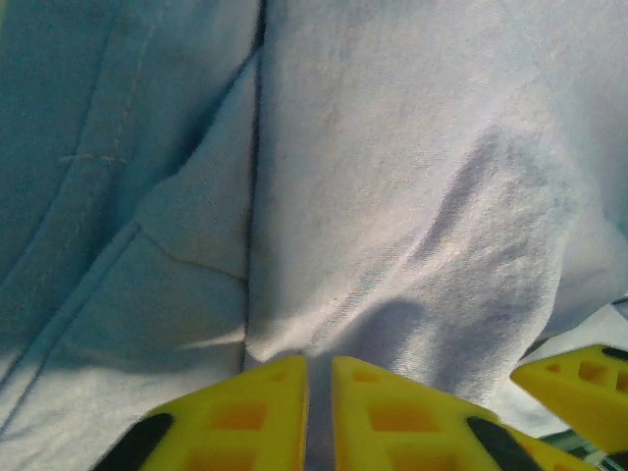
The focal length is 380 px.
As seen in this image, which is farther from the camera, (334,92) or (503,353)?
(503,353)

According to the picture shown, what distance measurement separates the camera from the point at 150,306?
3.38 inches

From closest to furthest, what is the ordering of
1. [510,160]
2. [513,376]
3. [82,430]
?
[82,430] < [510,160] < [513,376]

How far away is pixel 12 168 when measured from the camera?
0.07 metres

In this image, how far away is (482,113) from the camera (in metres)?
0.11

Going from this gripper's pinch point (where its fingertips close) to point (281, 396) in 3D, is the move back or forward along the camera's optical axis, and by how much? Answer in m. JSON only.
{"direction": "back", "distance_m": 0.023}

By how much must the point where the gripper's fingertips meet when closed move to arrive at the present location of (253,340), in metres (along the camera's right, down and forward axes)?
(-0.018, -0.005, 0.012)

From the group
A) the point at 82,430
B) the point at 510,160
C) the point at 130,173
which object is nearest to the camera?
the point at 130,173

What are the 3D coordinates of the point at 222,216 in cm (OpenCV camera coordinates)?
(-2.1, -0.4, 8.6)

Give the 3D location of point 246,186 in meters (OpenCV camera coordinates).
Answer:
(-0.015, -0.011, 0.086)

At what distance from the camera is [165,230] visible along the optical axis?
0.258 feet

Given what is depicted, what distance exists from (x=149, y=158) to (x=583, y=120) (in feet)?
0.50

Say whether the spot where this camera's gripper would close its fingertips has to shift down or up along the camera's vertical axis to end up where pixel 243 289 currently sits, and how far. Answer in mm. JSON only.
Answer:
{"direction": "up", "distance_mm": 20}

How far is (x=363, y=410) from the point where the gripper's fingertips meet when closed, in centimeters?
2.7

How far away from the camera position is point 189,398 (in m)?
0.07

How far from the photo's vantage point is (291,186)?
0.09m

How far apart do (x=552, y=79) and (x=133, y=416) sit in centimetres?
16.0

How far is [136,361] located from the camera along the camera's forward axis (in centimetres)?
9.2

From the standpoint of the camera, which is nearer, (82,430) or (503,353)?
(82,430)

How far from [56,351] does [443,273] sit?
11.2 cm

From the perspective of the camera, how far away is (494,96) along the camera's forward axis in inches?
4.28

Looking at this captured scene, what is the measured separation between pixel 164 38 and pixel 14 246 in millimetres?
47

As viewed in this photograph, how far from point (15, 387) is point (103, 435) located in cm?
2.8

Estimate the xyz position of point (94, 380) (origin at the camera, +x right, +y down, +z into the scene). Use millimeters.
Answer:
(-53, 35, 91)

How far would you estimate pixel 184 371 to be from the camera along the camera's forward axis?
102 millimetres

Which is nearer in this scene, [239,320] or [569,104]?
[239,320]

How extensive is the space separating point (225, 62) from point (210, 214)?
3.1cm
